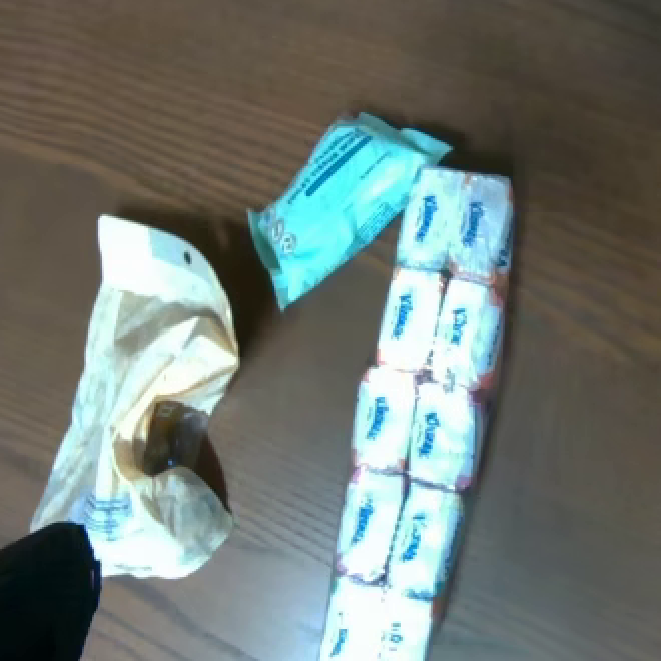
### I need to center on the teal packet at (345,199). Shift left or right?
left

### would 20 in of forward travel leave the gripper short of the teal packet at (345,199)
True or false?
False.

